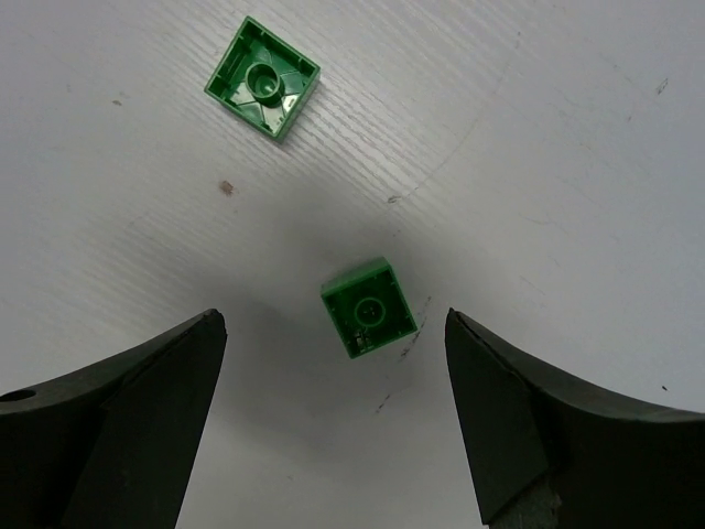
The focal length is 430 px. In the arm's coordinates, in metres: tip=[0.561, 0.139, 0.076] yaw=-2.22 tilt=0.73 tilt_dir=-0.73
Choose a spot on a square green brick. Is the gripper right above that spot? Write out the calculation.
Square green brick: at (262, 79)
Where the gripper would land: (332, 298)
Error right in the picture ≈ -0.028 m
Error up in the picture ≈ 0.088 m
Picture right, in the arm's axes = (cos(yaw), sin(yaw)) = (cos(-2.22), sin(-2.22)) = (-0.605, -0.797)
Picture up, in the arm's axes = (-sin(yaw), cos(yaw)) = (0.797, -0.605)
Move = error right × picture right + error up × picture up = -0.028 × (-0.605, -0.797) + 0.088 × (0.797, -0.605) = (0.087, -0.031) m
New position = tip + move = (0.561, 0.139) + (0.087, -0.031) = (0.648, 0.108) m
Distance to move = √(0.087² + (-0.031)²) = 0.092 m
Lined up (within 0.02 m)? 0.092 ≥ 0.02, so no
